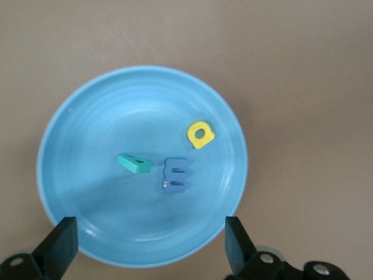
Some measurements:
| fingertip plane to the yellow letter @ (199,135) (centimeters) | 10.0 |
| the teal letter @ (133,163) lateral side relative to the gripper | left |
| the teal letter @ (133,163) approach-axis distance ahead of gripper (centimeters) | 7.1 |
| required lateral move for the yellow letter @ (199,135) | right |
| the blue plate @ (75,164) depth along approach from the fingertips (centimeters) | 7.9 |
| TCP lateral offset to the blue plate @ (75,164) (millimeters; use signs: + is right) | -79 |
